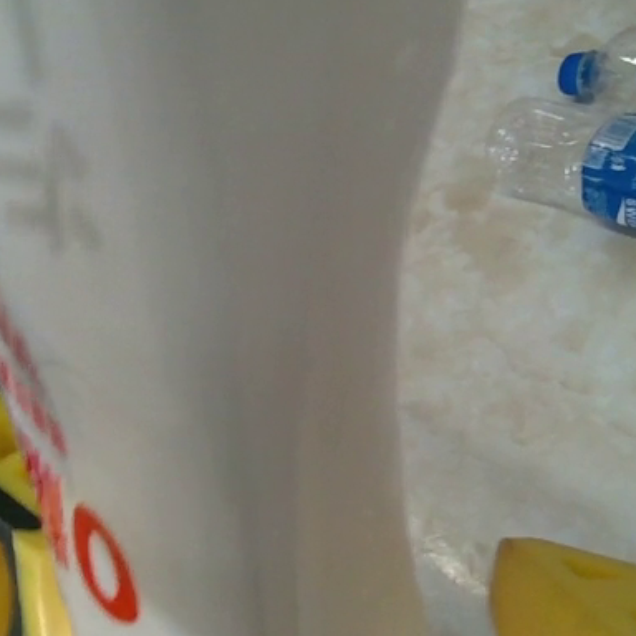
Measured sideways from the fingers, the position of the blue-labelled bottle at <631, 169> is 8.8 in right.
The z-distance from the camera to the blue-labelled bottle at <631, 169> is 14.7 in.
